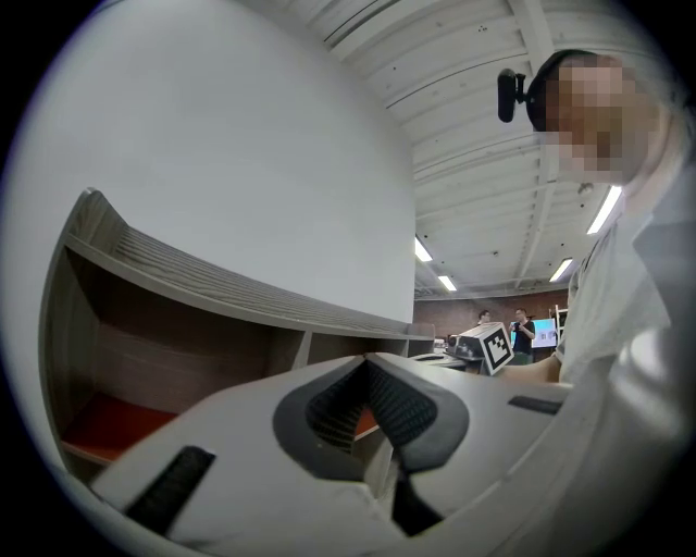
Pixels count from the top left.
Question: Tell me the distance between the camera and the spot at pixel (238, 201).
(a) 10.4 inches
(b) 6.8 inches
Answer: (a) 10.4 inches

Question: Looking at this photo, what's the depth of the spot at pixel (333, 234)?
(a) 4.0 inches
(b) 10.7 inches
(c) 17.6 inches
(d) 6.5 inches
Answer: (c) 17.6 inches

Question: What's the z-distance of the spot at pixel (362, 249) from the camera?
(a) 21.3 inches
(b) 12.1 inches
Answer: (a) 21.3 inches

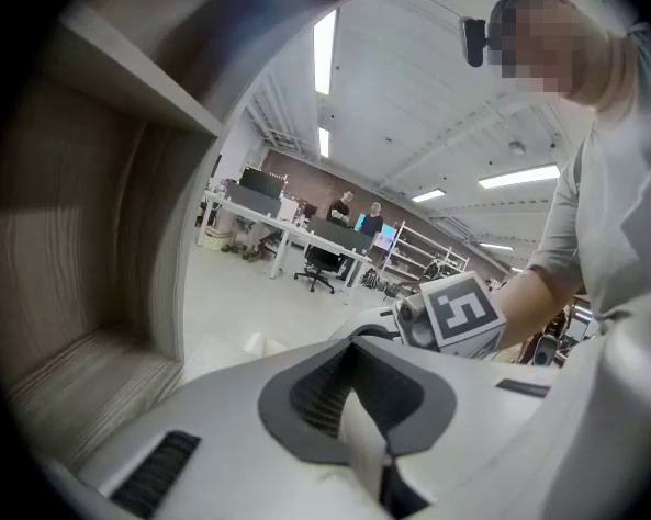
Question: Tell me the distance between the camera and the spot at pixel (305, 279).
(a) 116.4 inches
(b) 199.7 inches
Answer: (a) 116.4 inches

Question: Looking at this photo, what's the depth of the spot at pixel (340, 171)?
(a) 183.4 inches
(b) 281.5 inches
Answer: (a) 183.4 inches

Question: What's the z-distance of the spot at pixel (242, 130) from the camera?
(a) 129.1 inches
(b) 200.4 inches
Answer: (a) 129.1 inches

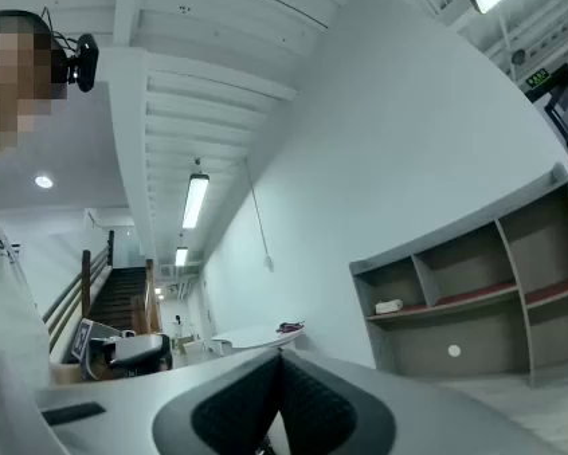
Question: Tell me the distance between the camera and the spot at pixel (288, 334).
(a) 39.8 inches
(b) 18.2 inches
(c) 86.8 inches
(d) 8.4 inches
Answer: (a) 39.8 inches

Question: Looking at this photo, what's the depth of the spot at pixel (357, 356)?
(a) 25.8 inches
(b) 39.3 inches
Answer: (b) 39.3 inches

Question: What's the z-distance of the spot at pixel (220, 318) from the camera?
(a) 71.4 inches
(b) 132.7 inches
Answer: (b) 132.7 inches

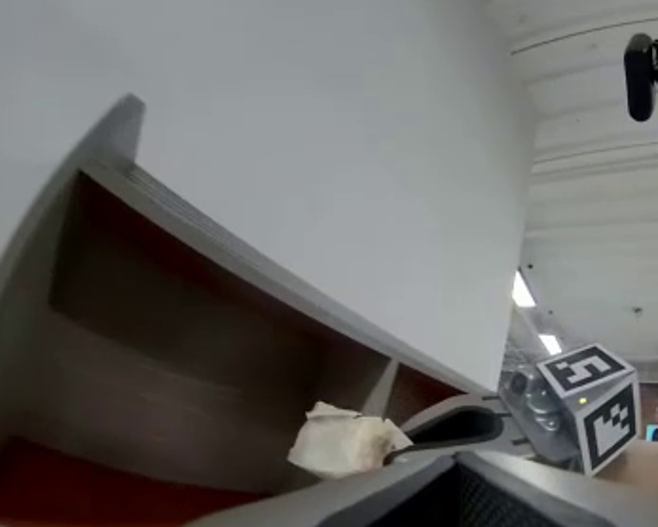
Question: Tell me the distance between the camera and the spot at pixel (366, 61).
(a) 20.1 inches
(b) 78.5 inches
(c) 39.7 inches
Answer: (a) 20.1 inches

Question: Looking at this photo, what's the depth of the spot at pixel (522, 148)?
(a) 67.0 inches
(b) 26.4 inches
(c) 42.1 inches
Answer: (c) 42.1 inches

Question: What's the z-distance of the spot at pixel (260, 156) from the camera?
(a) 15.0 inches
(b) 7.0 inches
Answer: (a) 15.0 inches

